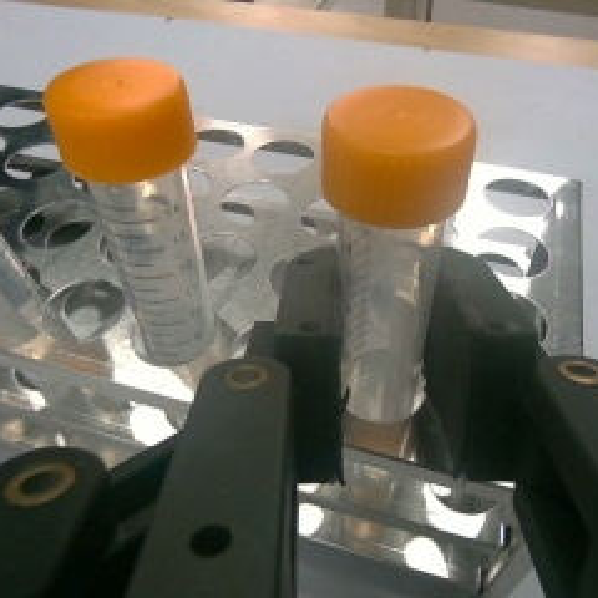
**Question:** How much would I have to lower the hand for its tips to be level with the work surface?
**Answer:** approx. 80 mm

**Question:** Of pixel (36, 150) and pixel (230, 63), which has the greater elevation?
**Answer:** pixel (36, 150)

